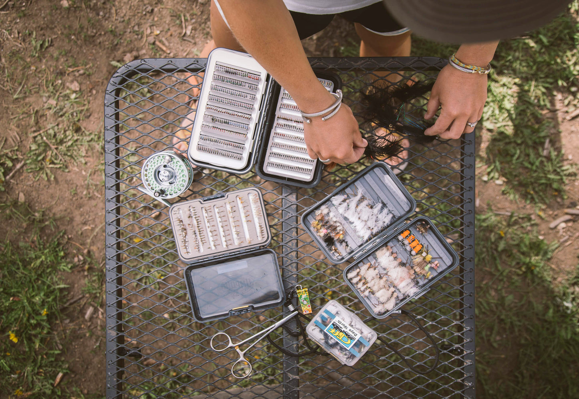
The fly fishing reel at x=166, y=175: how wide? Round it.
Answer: 7 cm
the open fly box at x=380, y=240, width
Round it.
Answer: 14 cm
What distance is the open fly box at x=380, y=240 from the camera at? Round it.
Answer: 55 cm
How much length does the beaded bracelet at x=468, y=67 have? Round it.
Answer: 5 cm
